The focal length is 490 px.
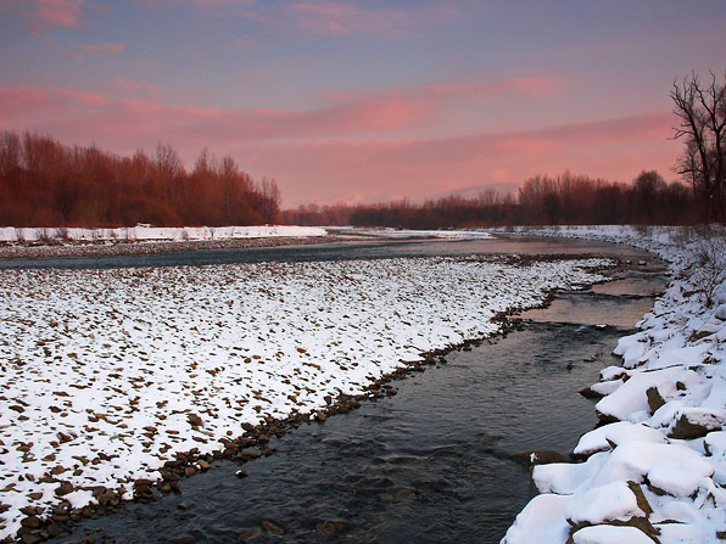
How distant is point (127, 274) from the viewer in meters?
23.8

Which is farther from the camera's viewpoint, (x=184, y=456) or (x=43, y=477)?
(x=184, y=456)

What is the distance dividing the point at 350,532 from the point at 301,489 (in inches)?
50.6

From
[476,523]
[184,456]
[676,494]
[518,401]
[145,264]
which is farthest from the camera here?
[145,264]

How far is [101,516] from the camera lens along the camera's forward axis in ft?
21.2

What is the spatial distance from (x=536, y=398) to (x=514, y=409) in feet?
2.94

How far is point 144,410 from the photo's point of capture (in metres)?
8.92

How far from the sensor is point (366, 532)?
619cm

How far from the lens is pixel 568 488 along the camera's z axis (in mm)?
6262

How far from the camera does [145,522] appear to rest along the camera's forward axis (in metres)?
6.38

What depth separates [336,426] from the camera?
9.54 metres

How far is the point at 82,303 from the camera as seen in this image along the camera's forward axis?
15.9 meters

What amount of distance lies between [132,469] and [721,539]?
7354 millimetres

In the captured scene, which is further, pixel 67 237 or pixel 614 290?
pixel 67 237

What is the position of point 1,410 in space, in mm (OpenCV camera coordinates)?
(-5970, 2298, 8147)

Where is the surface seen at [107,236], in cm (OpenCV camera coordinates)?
(-3330, -460, 6419)

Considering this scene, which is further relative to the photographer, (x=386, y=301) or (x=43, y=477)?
(x=386, y=301)

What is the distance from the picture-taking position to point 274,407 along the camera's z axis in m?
10.00

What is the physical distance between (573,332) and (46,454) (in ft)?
49.5

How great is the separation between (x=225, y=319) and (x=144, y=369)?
4.24 meters

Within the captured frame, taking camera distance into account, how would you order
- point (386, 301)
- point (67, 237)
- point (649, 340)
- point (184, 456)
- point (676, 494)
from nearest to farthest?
point (676, 494), point (184, 456), point (649, 340), point (386, 301), point (67, 237)

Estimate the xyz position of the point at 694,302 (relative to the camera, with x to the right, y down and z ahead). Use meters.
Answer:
(10.62, 0.98, 15.52)

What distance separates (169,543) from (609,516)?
5004 millimetres
